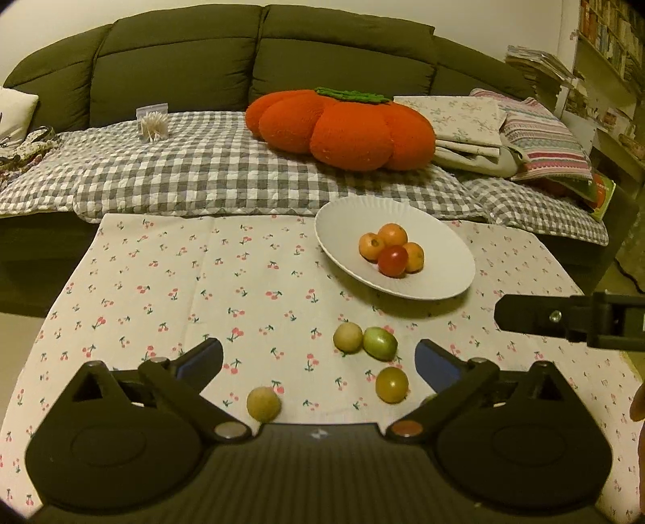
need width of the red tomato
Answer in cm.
3.5 cm
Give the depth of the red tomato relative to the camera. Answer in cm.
33.8 cm
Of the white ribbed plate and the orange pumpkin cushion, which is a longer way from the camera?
the orange pumpkin cushion
